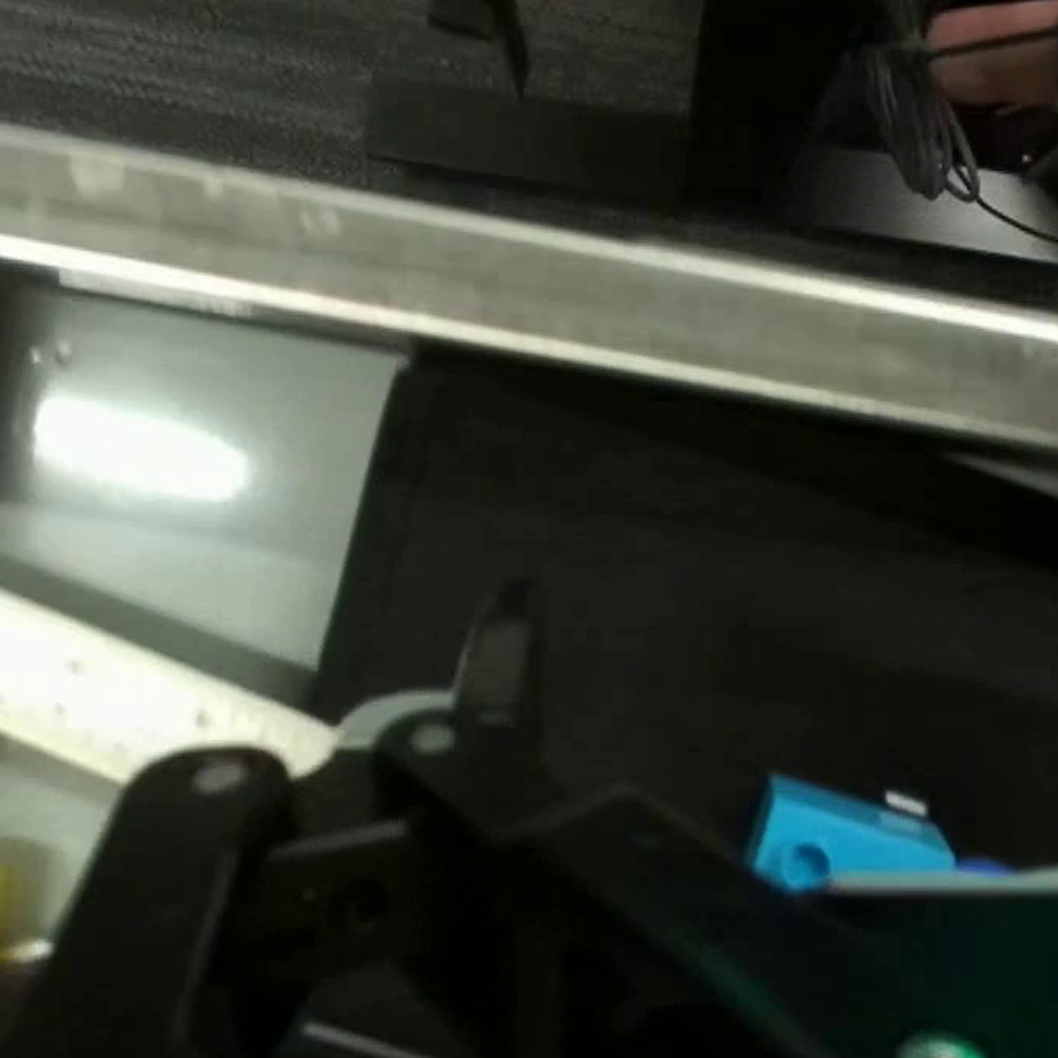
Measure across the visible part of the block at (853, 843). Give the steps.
True span: about 5.3 cm
Endpoints: (753, 828), (1007, 866)
Span in pixels = sqrt((1007 - 753)^2 + (866 - 828)^2) = 257 px
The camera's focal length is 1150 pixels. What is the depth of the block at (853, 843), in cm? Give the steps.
Distance from the camera = focal length * true span / span in pixels = 1150 * 5.3 / 257 = 23.7 cm
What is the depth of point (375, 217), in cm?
18.6
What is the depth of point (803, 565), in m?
0.23
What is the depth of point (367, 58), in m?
1.10
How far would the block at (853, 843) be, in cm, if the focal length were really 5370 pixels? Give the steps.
Distance from the camera = focal length * true span / span in pixels = 5370 * 5.3 / 257 = 110.7 cm
